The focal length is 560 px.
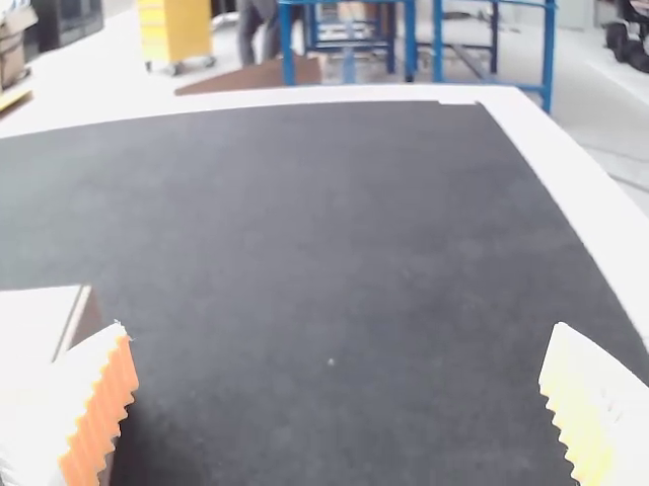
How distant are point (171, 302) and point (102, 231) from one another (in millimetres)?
180

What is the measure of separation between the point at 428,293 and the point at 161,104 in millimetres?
784

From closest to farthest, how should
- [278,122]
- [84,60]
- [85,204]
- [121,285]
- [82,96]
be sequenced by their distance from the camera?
1. [121,285]
2. [85,204]
3. [278,122]
4. [82,96]
5. [84,60]

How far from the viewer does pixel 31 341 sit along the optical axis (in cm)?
27.8

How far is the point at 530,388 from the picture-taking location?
0.35 meters

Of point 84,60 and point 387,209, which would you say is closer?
point 387,209

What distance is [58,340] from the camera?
0.922ft

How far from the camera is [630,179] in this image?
2569mm

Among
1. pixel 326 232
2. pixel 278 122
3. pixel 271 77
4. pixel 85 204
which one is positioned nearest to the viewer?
pixel 326 232

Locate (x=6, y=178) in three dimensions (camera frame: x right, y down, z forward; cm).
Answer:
(-53.0, -12.5, 75.3)

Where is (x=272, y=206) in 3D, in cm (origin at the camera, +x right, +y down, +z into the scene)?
(-6.4, -5.3, 60.1)

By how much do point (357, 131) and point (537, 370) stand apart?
52.4cm

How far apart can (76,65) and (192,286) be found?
638.0cm

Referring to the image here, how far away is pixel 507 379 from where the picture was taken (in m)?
0.36

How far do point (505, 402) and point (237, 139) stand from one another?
0.59 m

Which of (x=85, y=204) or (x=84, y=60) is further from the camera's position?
(x=84, y=60)

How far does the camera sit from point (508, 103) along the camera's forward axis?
0.94 meters

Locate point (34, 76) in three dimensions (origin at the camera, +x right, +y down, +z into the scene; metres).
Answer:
(-3.540, -2.137, 5.414)

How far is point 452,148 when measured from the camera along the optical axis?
0.74 metres

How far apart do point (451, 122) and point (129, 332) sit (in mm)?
608

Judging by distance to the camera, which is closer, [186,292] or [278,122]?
[186,292]

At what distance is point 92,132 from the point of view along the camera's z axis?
90.8 centimetres

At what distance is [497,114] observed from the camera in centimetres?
87.6
